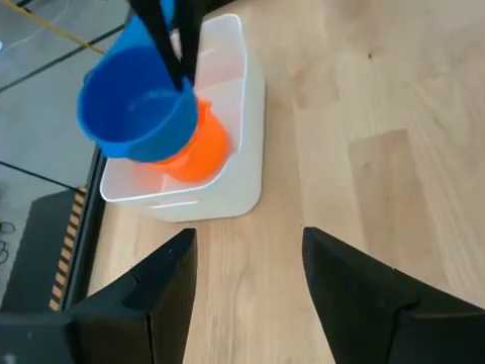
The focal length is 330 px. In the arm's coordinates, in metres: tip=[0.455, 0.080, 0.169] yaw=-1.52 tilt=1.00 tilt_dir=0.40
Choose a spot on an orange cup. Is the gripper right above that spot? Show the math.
Orange cup: at (200, 152)
Where the gripper would land: (348, 320)
Gap right in the image ≈ -0.097 m
Gap up in the image ≈ 0.149 m
Image right, in the arm's axes = (cos(yaw), sin(yaw)) = (cos(-1.52), sin(-1.52)) = (0.051, -0.999)
Image up, in the arm's axes = (-sin(yaw), cos(yaw)) = (0.999, 0.051)
Move = gap right × image right + gap up × image up = -0.097 × (0.051, -0.999) + 0.149 × (0.999, 0.051) = (0.144, 0.105) m
Target = tip + move = (0.455, 0.080) + (0.144, 0.105) = (0.599, 0.185) m
Length of the move = √(0.144² + 0.105²) = 0.178 m
Lined up (within 0.02 m)? 0.178 ≥ 0.02, so no
